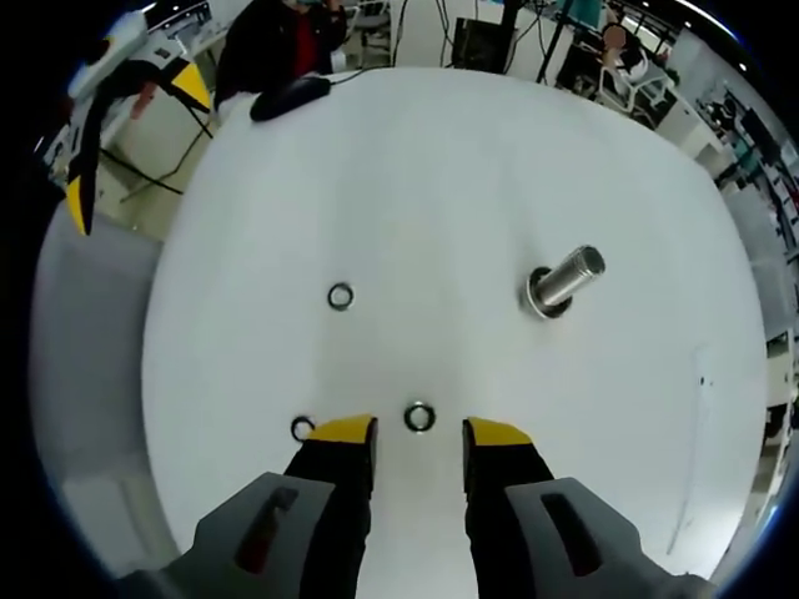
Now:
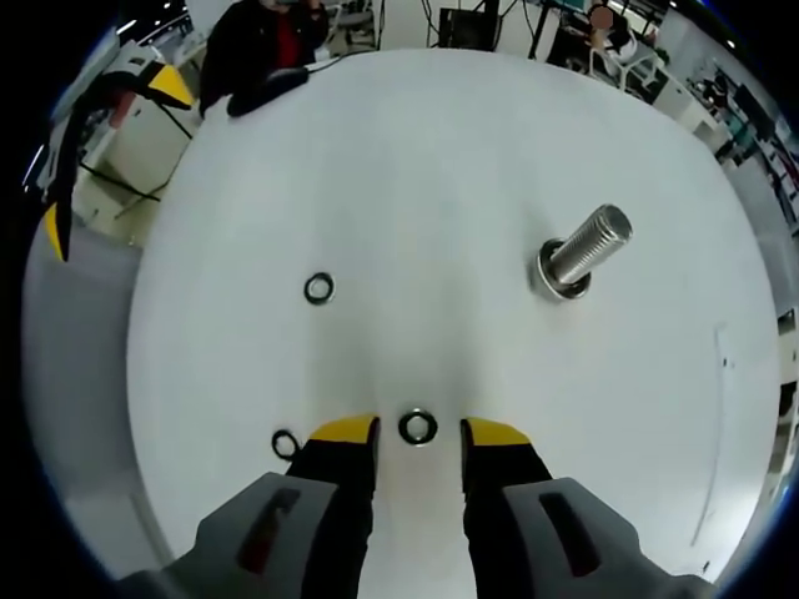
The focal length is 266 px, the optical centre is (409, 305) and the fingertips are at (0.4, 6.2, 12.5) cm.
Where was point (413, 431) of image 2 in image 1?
[415, 420]
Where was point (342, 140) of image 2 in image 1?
[361, 159]
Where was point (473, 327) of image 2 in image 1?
[469, 338]
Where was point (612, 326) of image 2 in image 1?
[592, 343]
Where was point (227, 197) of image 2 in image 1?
[251, 203]
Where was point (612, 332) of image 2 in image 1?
[592, 348]
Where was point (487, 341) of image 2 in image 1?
[480, 351]
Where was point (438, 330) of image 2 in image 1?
[440, 339]
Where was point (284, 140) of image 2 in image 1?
[306, 153]
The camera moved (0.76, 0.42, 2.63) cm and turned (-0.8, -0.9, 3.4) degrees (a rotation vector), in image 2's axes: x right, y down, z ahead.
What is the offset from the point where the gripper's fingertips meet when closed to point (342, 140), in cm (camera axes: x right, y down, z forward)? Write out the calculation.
In image 1: (361, 159)
Lens distortion: too large to triangulate
Depth by eye ≈ 17.7 cm
Right of the camera ≈ -5.3 cm
Down from the camera ≈ -13.2 cm
Offset = (right, down, depth) - fingertips = (-5.3, -13.2, 17.7) - (0.4, 6.2, 12.5) = (-5.7, -19.4, 5.2) cm
Between the fingers? no
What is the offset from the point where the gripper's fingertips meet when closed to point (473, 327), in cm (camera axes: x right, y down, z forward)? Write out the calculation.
In image 1: (469, 338)
Lens distortion: small
With the camera's turn undone = (469, 338) rotated by (0.8, 0.9, -3.4) degrees = (475, 331)
Disparity in y = 331 - 327 = 4 px, too small to triangulate
Depth by eye ≈ 13.6 cm
Right of the camera = (x - centre x) × depth / focal length = (473 - 409) × 13.6 / 266 = 3.3 cm
Down from the camera = (y - centre y) × depth / focal length = (327 - 305) × 13.6 / 266 = 1.1 cm
Offset = (right, down, depth) - fingertips = (3.3, 1.1, 13.6) - (0.4, 6.2, 12.5) = (2.9, -5.1, 1.1) cm
Between the fingers? no
